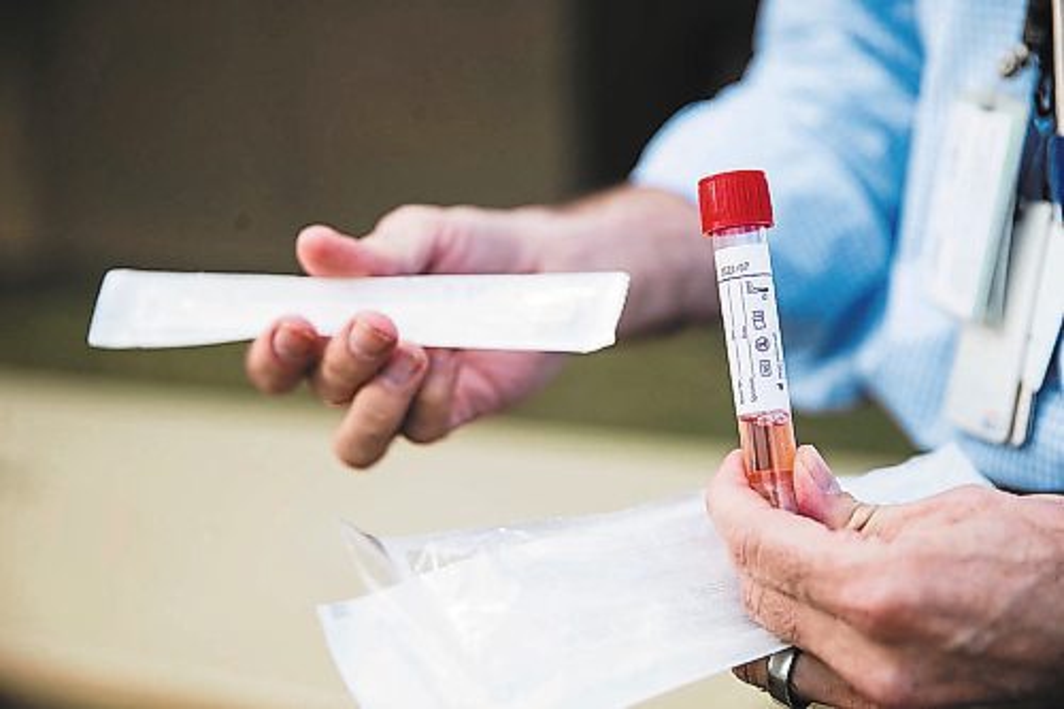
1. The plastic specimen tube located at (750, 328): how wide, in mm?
15 millimeters
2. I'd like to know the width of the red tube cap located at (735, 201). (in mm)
20 millimeters
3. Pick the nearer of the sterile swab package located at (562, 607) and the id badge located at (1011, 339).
the sterile swab package
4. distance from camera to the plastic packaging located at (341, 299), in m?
0.821 meters
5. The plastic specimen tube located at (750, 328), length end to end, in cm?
9.6 centimeters
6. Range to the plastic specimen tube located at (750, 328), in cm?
68.1 centimeters
